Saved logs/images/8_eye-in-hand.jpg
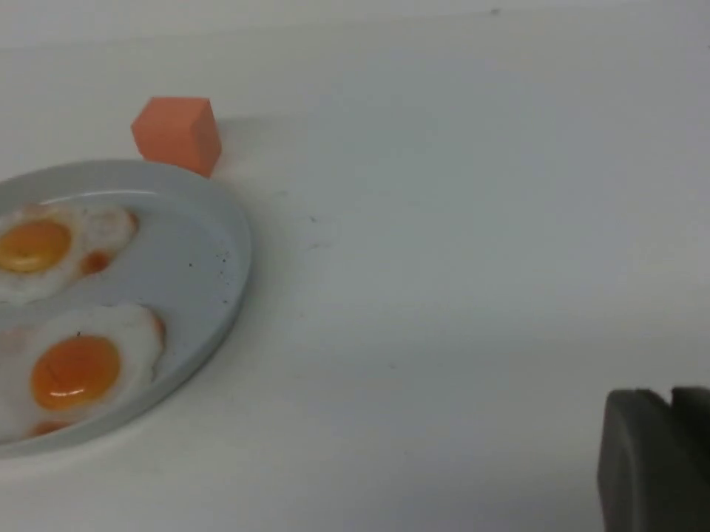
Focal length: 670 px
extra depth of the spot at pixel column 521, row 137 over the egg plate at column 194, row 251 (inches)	2.1
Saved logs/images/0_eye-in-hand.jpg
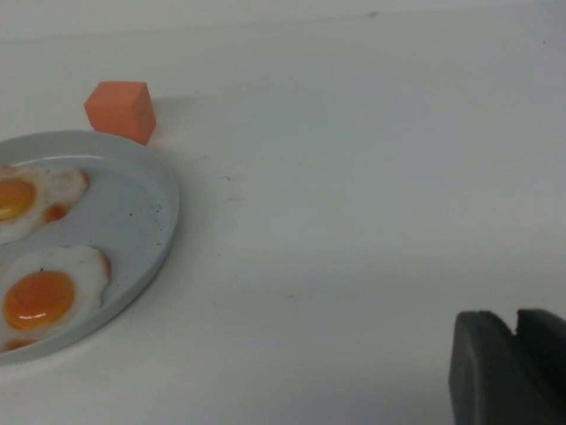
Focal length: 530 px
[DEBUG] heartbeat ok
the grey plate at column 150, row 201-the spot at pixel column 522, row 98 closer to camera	grey plate at column 150, row 201
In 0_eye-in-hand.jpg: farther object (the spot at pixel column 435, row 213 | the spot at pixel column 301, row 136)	spot at pixel column 301, row 136
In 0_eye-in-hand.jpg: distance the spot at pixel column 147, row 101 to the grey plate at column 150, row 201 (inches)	3.6
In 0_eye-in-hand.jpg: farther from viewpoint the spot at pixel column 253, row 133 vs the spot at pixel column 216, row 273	spot at pixel column 253, row 133
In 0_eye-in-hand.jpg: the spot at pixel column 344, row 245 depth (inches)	12.4
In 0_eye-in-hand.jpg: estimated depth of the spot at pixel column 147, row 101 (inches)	15.7
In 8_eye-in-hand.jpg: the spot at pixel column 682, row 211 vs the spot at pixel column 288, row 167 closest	spot at pixel column 682, row 211
